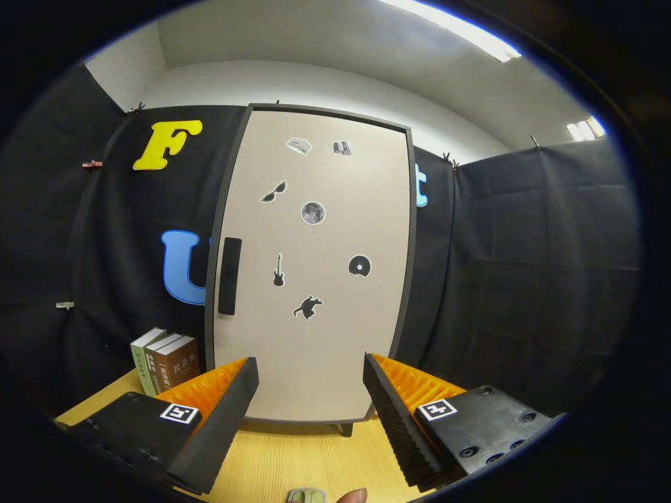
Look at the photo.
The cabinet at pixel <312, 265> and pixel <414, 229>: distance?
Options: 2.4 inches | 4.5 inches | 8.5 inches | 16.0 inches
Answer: 8.5 inches
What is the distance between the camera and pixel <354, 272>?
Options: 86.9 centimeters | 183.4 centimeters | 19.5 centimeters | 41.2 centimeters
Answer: 41.2 centimeters
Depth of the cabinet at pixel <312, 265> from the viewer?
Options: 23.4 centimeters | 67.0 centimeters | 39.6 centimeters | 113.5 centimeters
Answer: 39.6 centimeters
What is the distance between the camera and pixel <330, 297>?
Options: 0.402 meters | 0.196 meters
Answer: 0.402 meters
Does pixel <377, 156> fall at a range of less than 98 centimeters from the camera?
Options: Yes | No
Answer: Yes
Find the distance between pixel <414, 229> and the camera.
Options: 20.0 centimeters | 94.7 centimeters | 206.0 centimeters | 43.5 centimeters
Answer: 43.5 centimeters
